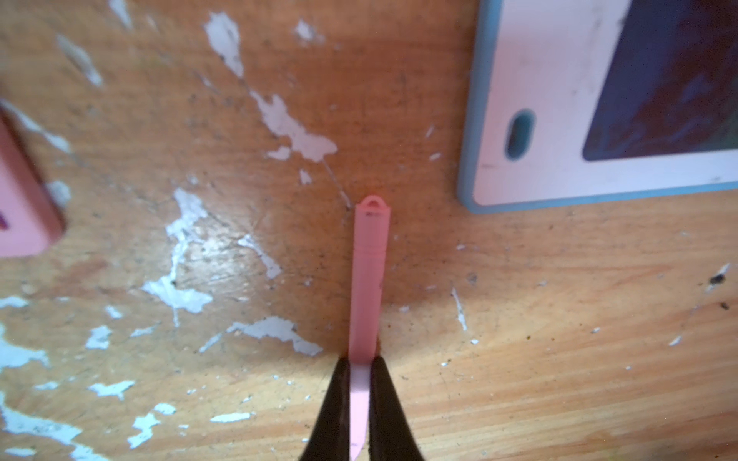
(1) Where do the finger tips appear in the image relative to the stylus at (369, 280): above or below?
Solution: below
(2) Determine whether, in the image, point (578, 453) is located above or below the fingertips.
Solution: below
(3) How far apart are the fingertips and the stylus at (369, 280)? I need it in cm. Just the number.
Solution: 4
